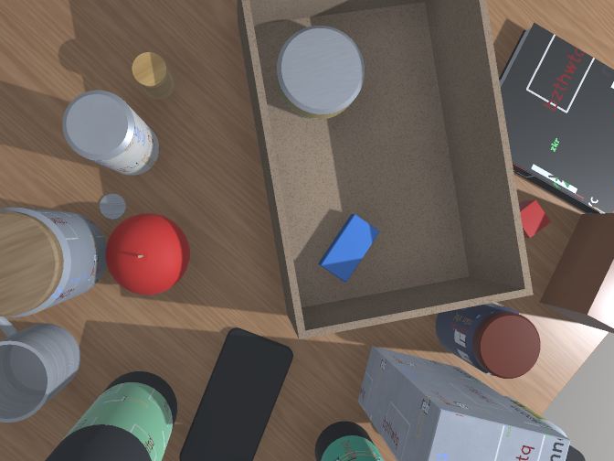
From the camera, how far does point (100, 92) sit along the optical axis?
16.52 inches

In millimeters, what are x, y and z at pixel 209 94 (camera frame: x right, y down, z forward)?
(-97, -136, 559)

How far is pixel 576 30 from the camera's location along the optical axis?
0.602 m

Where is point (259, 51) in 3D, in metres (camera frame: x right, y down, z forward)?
(-0.047, -0.179, 0.562)

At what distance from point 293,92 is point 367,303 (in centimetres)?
21.1

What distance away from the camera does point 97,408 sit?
44.7 centimetres

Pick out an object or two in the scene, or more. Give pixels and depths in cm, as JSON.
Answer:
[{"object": "mug", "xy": [17, 369], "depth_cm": 53.7}, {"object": "box", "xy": [449, 414], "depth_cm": 37.9}, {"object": "jar", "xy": [26, 260], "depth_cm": 40.4}, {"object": "can", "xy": [319, 72], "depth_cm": 53.3}]

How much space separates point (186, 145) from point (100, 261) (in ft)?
0.458

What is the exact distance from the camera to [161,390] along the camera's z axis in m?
0.526

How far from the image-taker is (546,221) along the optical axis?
0.571 m

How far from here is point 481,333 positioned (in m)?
0.483

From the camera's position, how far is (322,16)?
0.569 meters

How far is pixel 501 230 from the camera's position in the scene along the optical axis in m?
0.497

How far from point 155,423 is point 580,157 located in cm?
48.3

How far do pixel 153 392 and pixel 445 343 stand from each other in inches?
11.23
